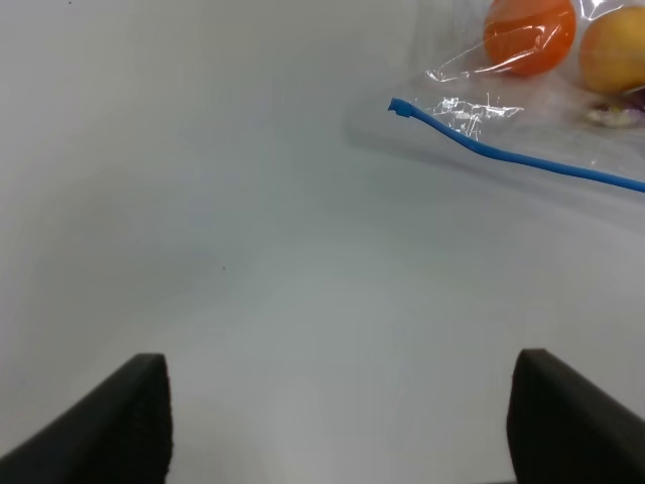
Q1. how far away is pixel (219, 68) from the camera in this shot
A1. 519mm

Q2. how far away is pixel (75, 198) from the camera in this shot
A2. 430mm

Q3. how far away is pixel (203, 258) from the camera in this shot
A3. 403mm

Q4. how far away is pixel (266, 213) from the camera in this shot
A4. 428mm

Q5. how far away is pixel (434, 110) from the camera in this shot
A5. 495mm

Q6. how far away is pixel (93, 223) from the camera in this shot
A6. 418mm

